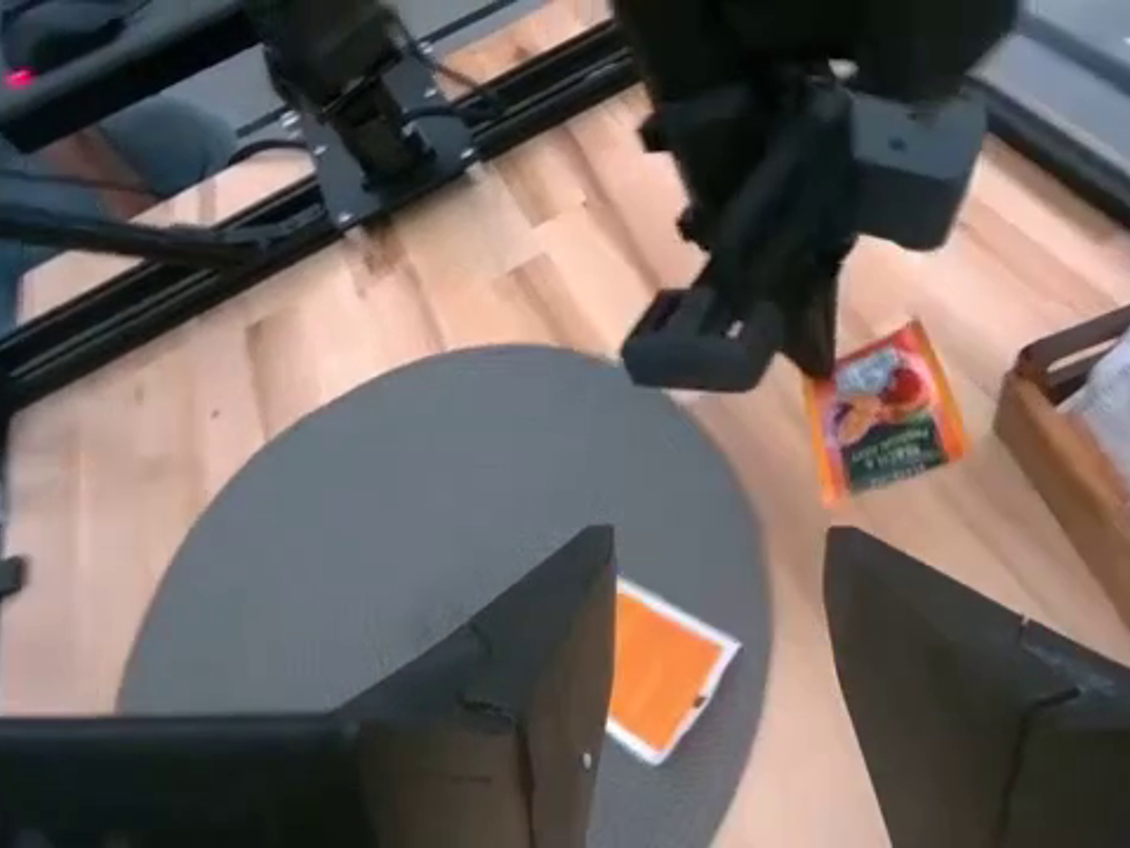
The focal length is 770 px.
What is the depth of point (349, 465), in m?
0.48
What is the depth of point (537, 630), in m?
0.07
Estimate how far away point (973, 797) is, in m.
0.07
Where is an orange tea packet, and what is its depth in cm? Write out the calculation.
Pixel: (883, 413)
Endpoints: (813, 436), (947, 385)
Size in the image = √((947 − 813)² + (436 − 385)²) = 143 px
True size ≈ 6.7 cm
Distance from the camera = focal length × true size ÷ size in the image = 770 × 6.7 ÷ 143 = 36.1 cm
